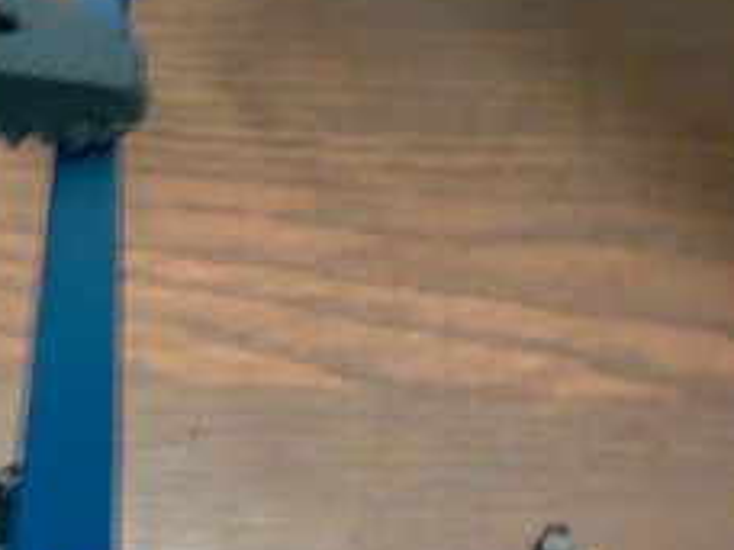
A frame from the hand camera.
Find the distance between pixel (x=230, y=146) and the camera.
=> About 0.376m
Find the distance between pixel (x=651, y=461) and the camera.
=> About 0.377m
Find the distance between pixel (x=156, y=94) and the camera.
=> About 0.385m
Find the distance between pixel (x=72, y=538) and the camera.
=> About 0.070m
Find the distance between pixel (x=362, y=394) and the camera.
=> About 0.368m
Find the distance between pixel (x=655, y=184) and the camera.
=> About 0.394m
